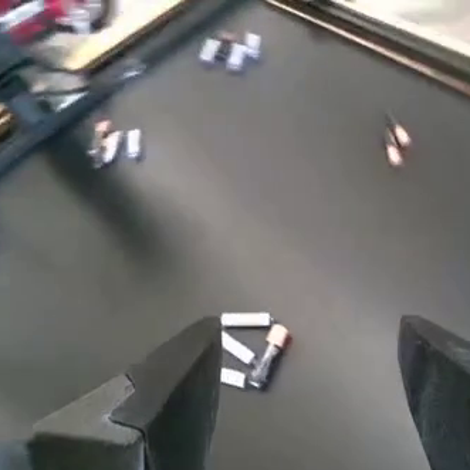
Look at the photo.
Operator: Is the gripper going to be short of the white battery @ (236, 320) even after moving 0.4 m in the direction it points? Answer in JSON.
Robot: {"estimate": false}
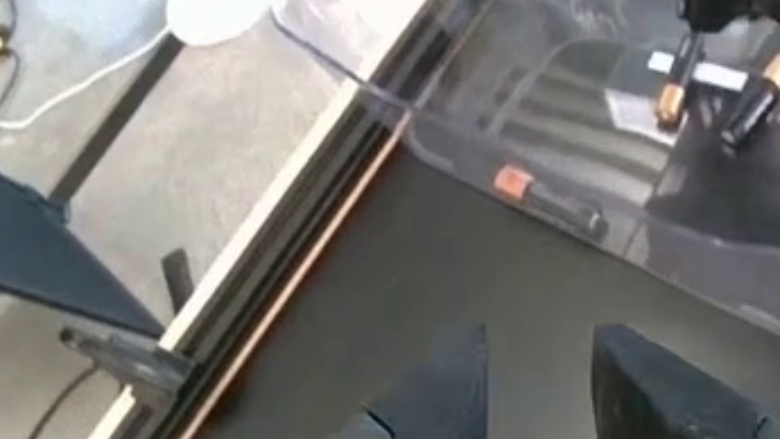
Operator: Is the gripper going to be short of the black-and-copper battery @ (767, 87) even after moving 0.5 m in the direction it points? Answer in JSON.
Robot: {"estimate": false}
